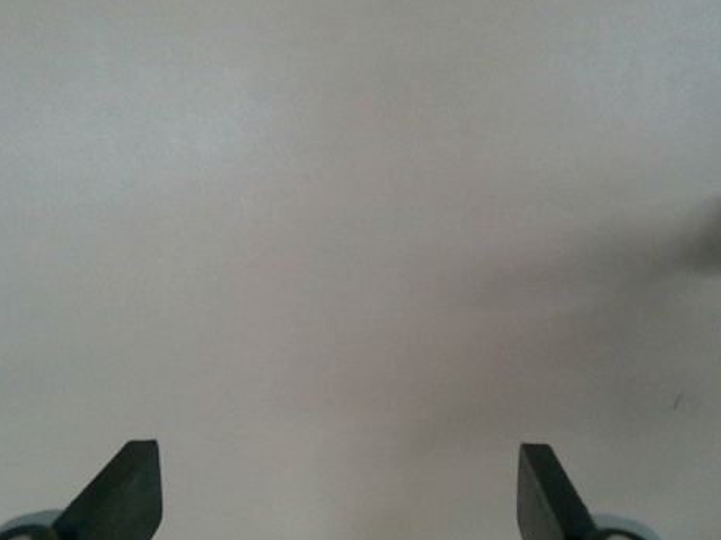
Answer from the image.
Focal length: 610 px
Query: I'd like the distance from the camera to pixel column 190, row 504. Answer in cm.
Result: 66.2 cm.
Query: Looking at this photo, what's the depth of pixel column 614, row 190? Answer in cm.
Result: 59.0 cm.
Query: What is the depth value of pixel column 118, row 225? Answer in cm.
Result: 60.5 cm.
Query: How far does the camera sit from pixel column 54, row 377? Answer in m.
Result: 0.636 m.
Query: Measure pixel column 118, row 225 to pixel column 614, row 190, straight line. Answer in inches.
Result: 19.3 in.
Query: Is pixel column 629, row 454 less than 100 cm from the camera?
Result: Yes.
